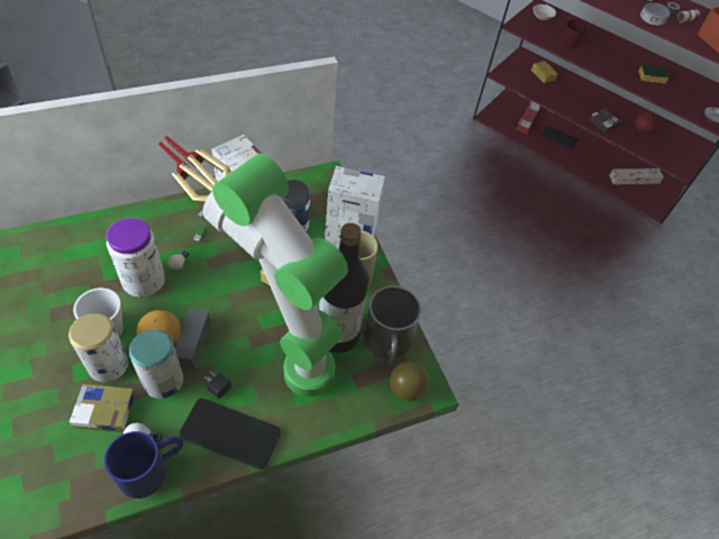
The block at <192, 338> has a depth from the camera of 107.5 cm.
The distance separating the block at <192, 338> and the can at <99, 347> is roughly 15.9 cm.
Depth comparison of the mug at <392, 314> and the spot at pixel <266, 448>: the farther is the mug at <392, 314>.
A string stretched from the spot at pixel <300, 280> to the spot at pixel <426, 327> would measure 133.5 cm.
